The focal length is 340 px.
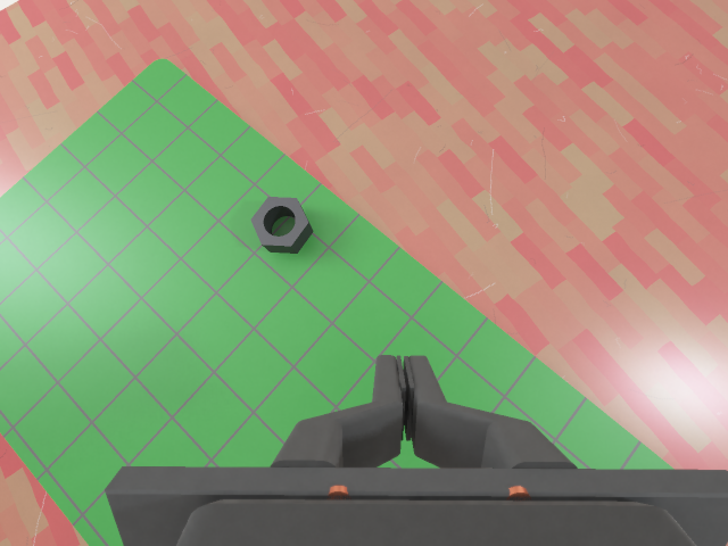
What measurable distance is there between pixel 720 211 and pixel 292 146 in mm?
287

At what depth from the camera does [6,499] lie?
0.204 metres

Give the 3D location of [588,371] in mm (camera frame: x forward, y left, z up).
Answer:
(205, -134, -59)

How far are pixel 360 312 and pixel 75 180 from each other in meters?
0.226

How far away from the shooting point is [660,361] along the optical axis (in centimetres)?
20.5

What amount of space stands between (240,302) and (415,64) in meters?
0.214

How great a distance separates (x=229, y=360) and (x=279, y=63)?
8.71 inches

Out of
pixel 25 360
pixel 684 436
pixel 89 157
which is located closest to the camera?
pixel 684 436

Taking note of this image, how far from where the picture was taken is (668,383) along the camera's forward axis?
202 millimetres

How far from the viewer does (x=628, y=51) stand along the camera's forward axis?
252 millimetres

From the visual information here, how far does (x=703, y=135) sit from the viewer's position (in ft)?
0.771

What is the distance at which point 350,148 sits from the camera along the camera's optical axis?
24.5cm

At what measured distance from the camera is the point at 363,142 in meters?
0.245

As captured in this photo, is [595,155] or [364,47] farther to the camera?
[364,47]

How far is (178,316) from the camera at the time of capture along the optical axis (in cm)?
22.2

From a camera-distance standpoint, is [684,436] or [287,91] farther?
[287,91]

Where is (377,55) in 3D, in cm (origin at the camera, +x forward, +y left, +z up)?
(26.1, -1.0, 16.5)
